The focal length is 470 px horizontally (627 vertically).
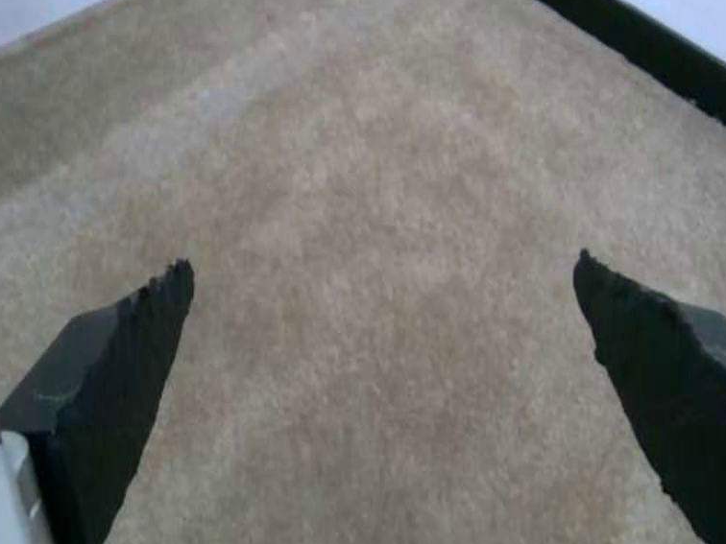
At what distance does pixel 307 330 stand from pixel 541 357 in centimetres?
21.1

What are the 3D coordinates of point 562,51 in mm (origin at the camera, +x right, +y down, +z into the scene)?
(281, -234, 667)

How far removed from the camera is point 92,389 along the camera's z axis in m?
0.083

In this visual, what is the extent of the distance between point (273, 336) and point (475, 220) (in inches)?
9.09

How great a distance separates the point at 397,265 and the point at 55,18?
0.447m

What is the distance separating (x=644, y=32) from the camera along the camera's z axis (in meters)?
0.625

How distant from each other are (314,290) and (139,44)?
1.121 ft

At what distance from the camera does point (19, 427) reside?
7.3cm

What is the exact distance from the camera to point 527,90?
0.612 m

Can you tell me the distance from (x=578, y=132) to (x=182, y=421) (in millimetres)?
512

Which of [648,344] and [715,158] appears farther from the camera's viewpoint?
[715,158]

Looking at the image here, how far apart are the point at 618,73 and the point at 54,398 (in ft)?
2.439

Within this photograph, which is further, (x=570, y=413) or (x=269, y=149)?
(x=269, y=149)

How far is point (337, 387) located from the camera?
0.386m

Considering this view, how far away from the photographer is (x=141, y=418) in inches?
3.96

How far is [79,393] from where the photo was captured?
79mm

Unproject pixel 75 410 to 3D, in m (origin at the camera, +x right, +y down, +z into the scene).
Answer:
(-0.049, 0.018, 0.078)

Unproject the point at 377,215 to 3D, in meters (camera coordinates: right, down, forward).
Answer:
(0.015, -0.043, 0.478)

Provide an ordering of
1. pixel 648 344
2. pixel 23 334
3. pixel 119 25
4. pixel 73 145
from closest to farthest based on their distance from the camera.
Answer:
pixel 648 344 → pixel 23 334 → pixel 73 145 → pixel 119 25

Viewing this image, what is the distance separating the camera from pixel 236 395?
1.216ft

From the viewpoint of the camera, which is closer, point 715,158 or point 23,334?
point 23,334

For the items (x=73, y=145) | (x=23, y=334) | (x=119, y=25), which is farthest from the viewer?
(x=119, y=25)

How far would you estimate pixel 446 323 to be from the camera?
0.428 m
